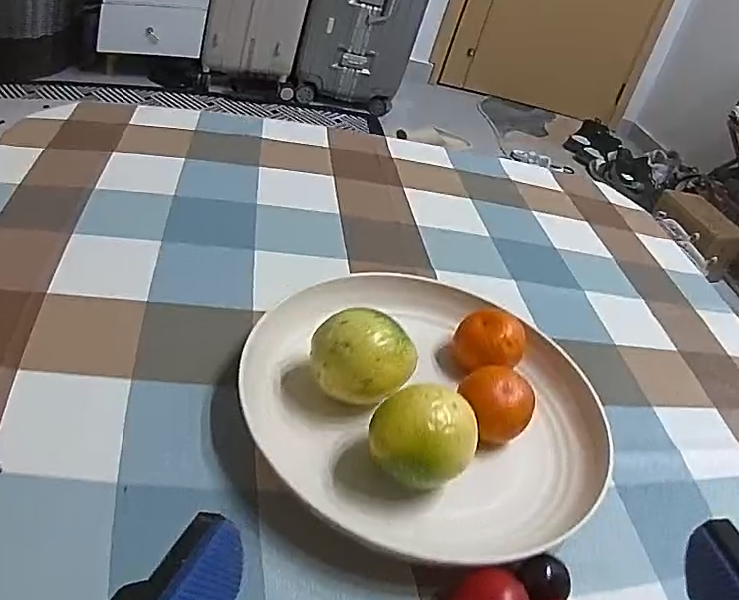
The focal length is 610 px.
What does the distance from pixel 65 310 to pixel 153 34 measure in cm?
206.1

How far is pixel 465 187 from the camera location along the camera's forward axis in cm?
69.5

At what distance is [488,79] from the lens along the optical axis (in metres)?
3.150

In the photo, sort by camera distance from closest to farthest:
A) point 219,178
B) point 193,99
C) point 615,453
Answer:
point 615,453, point 219,178, point 193,99

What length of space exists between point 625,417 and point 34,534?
41.0 centimetres

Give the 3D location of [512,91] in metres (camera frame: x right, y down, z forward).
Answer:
(0.756, -1.168, 3.198)

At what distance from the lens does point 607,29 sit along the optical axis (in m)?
3.013

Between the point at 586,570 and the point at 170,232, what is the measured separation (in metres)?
0.400

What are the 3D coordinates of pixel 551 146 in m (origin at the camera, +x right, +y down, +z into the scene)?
(0.823, -0.728, 2.702)

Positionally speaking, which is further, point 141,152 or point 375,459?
point 141,152

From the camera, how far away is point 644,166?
2.350m

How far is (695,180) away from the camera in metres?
2.292

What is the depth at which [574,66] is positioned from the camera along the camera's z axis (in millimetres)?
3142

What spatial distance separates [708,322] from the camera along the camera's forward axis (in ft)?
1.960

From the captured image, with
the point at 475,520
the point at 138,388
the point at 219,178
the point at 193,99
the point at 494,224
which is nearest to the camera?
the point at 475,520

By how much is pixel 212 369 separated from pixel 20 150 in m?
0.367

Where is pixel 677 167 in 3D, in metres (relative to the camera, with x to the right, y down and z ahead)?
(1.335, -0.612, 2.424)

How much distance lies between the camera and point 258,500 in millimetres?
314

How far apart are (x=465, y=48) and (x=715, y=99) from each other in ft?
4.339

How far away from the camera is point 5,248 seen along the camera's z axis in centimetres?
42.4

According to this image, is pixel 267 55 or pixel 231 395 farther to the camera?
pixel 267 55

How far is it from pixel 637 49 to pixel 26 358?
357.6cm

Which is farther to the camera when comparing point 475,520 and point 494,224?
point 494,224
